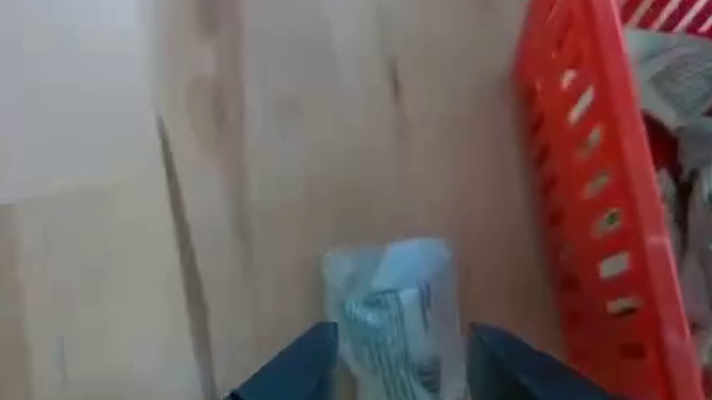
The lateral correction needed for the half-filled red slotted plastic basket at (577, 205) is to the right.
The half-filled red slotted plastic basket at (577, 205) lies at roughly 4 in from the camera.
